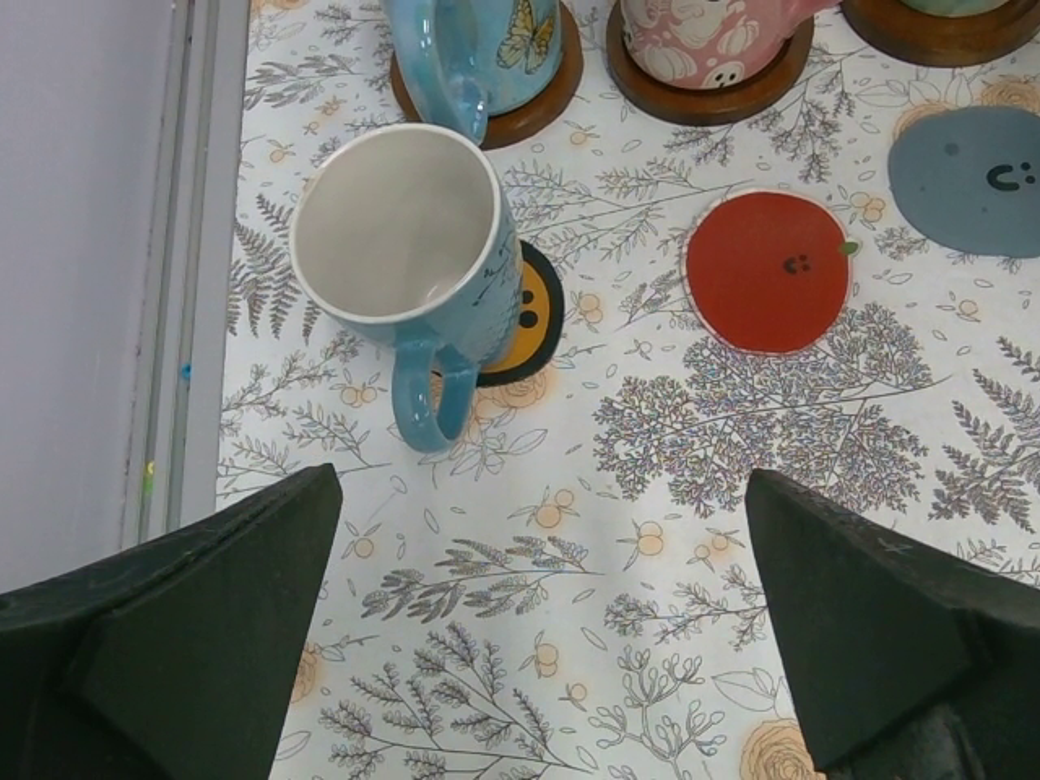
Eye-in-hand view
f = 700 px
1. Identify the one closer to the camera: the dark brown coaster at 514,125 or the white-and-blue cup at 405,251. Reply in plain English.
It's the white-and-blue cup.
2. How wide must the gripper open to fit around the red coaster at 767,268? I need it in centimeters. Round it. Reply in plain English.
8 centimeters wide.
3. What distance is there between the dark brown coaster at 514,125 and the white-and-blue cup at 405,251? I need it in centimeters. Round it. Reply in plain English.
Looks like 11 centimeters.
